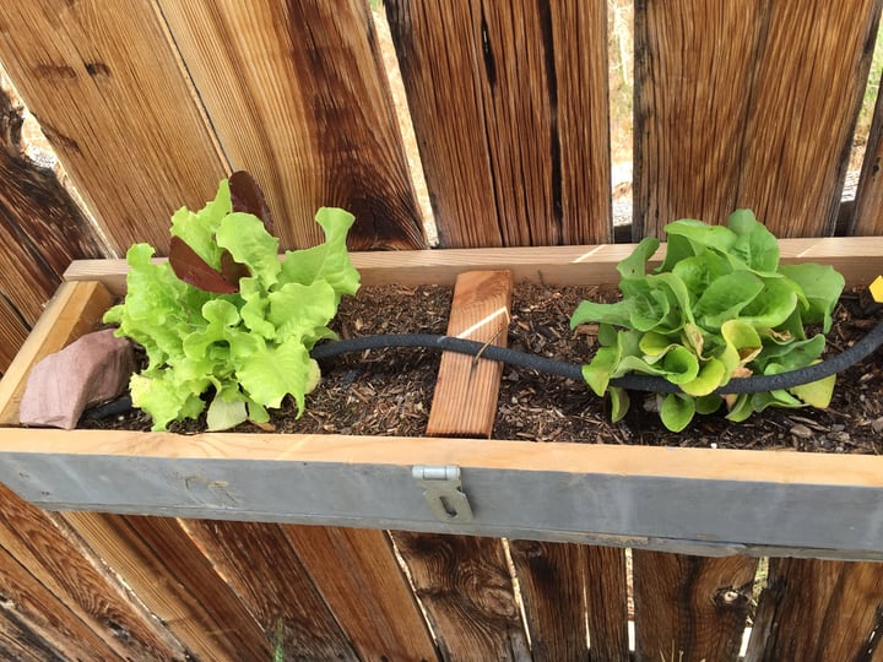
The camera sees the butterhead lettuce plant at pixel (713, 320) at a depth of 28.5 in.
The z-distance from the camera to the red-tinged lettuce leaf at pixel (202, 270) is 30.5 in.
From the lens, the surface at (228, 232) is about 30.8 in away.
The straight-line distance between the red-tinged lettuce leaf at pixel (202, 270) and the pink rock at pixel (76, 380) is 5.5 in.
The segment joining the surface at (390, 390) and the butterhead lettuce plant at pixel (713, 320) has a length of 9.1 in.
